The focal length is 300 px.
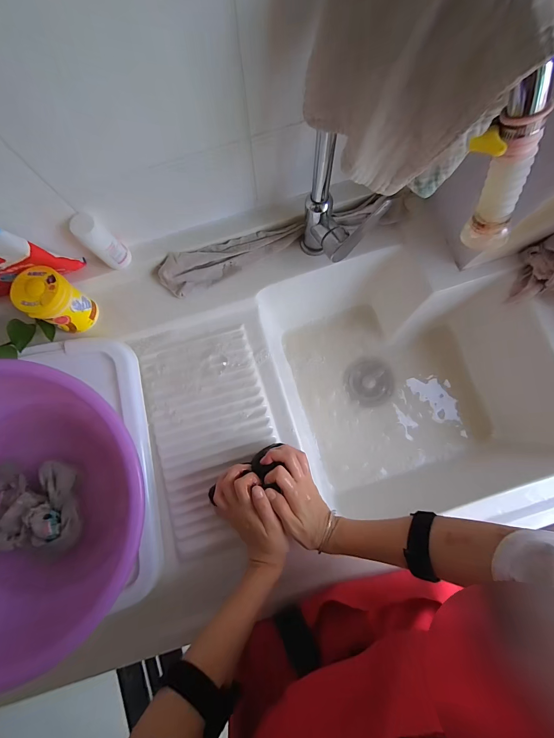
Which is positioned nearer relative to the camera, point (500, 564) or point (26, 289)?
point (500, 564)

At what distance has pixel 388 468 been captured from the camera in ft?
2.071

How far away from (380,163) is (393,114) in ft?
0.160

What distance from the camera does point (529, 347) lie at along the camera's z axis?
53.5 cm

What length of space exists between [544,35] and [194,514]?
1.892ft

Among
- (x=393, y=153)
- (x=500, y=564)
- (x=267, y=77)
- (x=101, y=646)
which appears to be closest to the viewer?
(x=500, y=564)

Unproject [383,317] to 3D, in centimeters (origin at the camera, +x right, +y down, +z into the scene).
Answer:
(23.0, -11.1, 65.0)

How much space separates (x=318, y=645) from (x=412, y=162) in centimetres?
51.6

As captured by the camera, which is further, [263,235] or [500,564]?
[263,235]

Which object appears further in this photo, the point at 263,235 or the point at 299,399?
the point at 299,399

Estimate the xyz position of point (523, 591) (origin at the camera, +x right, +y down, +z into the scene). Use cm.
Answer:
(19.1, 17.2, 23.3)

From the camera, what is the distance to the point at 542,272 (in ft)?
1.605

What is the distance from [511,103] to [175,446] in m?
0.530

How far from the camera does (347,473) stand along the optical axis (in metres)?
0.622

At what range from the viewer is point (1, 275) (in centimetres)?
44.3

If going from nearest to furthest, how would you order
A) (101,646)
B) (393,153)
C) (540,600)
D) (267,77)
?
(540,600) < (393,153) < (267,77) < (101,646)

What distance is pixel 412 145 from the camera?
27.9cm

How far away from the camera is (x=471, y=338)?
0.642 m

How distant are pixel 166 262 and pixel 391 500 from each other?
620 millimetres

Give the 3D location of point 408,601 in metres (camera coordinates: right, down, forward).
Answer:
(0.150, 0.265, 0.343)

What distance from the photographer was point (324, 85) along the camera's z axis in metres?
0.281

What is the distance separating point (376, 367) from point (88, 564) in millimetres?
615

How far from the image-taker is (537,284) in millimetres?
497
